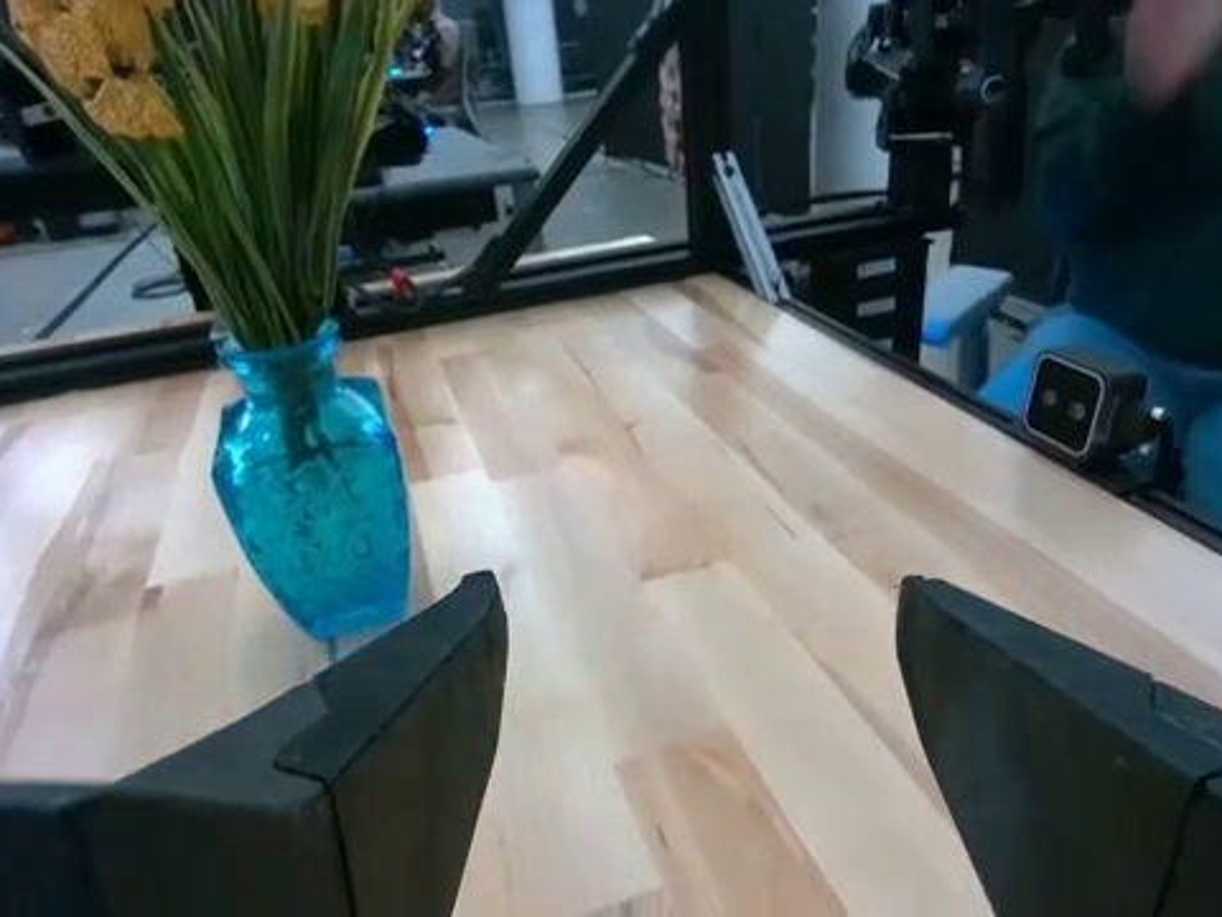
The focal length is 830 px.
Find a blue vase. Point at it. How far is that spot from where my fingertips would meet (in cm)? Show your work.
Where the fingertips would meet: at (707, 610), depth ≈ 11.0 cm
Blue vase: at (304, 467), depth ≈ 31.2 cm
Forward = object depth - fingertip depth = 31.2 - 11.0 = 20.2 cm
Right of the fingertips ≈ -13.4 cm
Down from the fingertips ≈ -1.9 cm
Total distance = √(forward² + right² + down²) = √(20.2² + (-13.4)² + (-1.9)²) = 24.3 cm
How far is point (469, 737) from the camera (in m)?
0.089
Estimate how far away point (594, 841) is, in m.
0.257
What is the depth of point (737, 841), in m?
0.252
